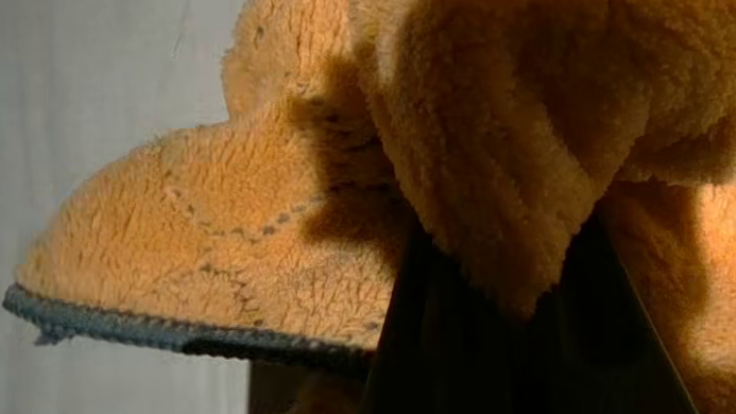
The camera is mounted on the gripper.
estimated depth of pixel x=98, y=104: 6.9 in
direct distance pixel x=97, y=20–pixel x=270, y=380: 3.8 in
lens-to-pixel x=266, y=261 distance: 5.6 in
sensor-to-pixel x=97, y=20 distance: 6.8 in
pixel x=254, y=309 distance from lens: 5.6 in
